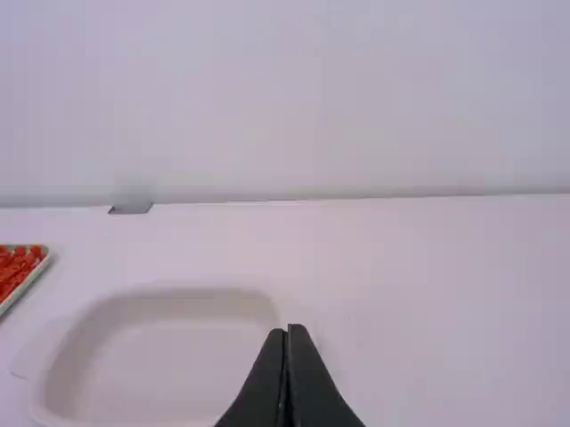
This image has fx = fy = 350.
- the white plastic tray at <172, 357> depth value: 316 mm
